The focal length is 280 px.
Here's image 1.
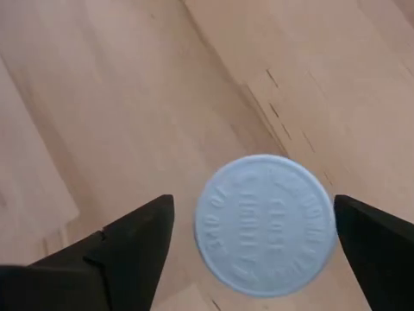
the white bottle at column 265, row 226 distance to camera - 8.4 centimeters
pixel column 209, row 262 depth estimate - 8.7 centimeters
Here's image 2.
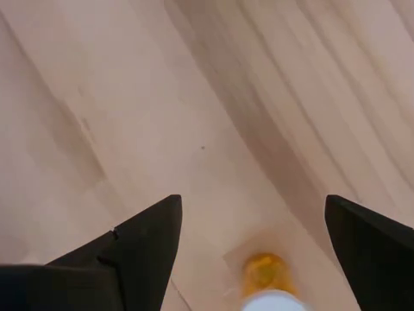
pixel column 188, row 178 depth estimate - 22.8 centimeters
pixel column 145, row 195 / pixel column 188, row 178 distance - 3.9 centimeters
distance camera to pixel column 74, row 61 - 23.4 centimeters
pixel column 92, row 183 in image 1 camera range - 20.3 centimeters
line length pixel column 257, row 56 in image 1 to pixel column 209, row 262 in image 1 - 14.5 centimeters
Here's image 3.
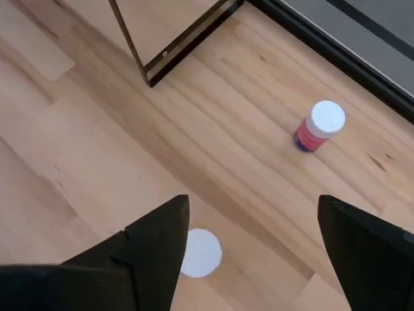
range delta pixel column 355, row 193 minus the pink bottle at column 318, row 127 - 5.5 centimeters
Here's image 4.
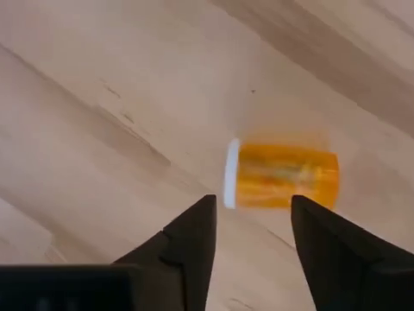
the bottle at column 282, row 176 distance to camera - 15.9 centimeters
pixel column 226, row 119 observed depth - 20.1 centimeters
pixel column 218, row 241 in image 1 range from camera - 8.6 centimeters
